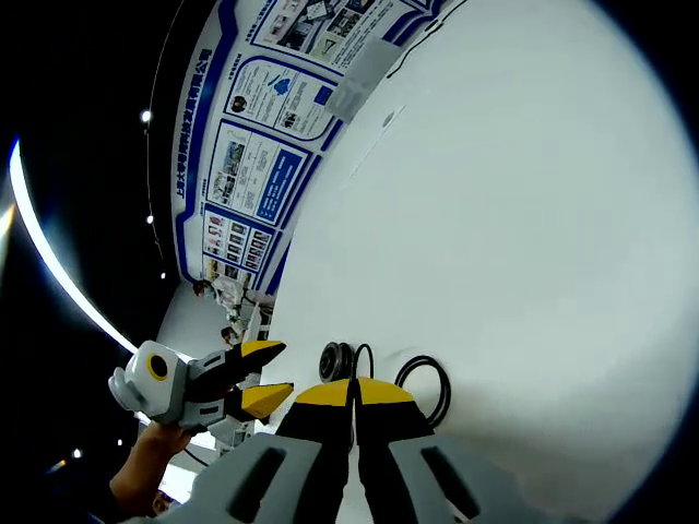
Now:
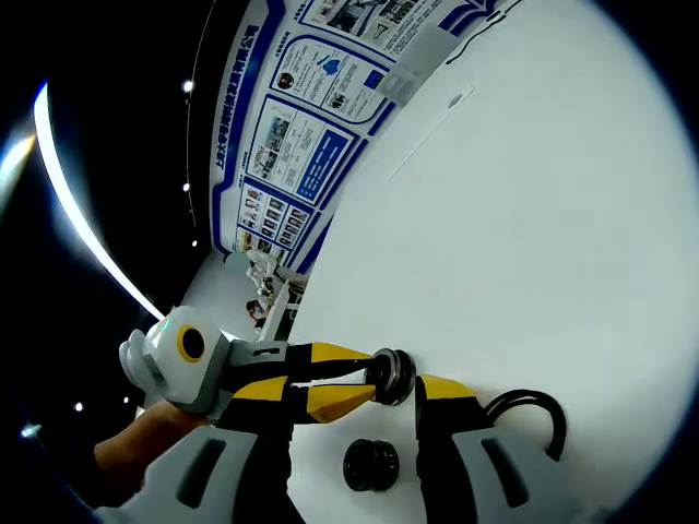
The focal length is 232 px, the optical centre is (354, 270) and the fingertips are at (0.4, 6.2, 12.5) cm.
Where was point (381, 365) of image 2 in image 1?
[329, 354]
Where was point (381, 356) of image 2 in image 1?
[329, 348]
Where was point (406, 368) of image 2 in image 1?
[348, 355]
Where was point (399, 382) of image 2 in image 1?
[342, 366]
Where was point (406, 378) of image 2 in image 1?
[347, 363]
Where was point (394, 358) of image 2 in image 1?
[337, 349]
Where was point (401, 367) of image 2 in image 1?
[343, 354]
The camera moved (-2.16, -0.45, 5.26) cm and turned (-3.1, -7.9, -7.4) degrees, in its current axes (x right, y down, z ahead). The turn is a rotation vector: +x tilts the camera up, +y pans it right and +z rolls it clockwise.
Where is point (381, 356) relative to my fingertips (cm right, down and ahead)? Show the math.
Match in image 1: (329, 348)
Lens distortion: too large to triangulate
Depth by eye ≈ 16.2 cm
Right of the camera ≈ 2.0 cm
Down from the camera ≈ 6.4 cm
Offset = (right, down, depth) - fingertips = (2.0, 6.4, 16.2) - (0.4, 6.2, 12.5) = (1.6, 0.2, 3.7) cm
Would the fingertips close on that exact spot? no
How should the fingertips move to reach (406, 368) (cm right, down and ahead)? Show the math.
Match in image 1: (348, 355)
Lens distortion: too large to triangulate
Depth by eye ≈ 14.6 cm
Right of the camera ≈ 3.6 cm
Down from the camera ≈ 6.7 cm
Offset = (right, down, depth) - fingertips = (3.6, 6.7, 14.6) - (0.4, 6.2, 12.5) = (3.2, 0.5, 2.1) cm
Would the fingertips close on that exact spot? no
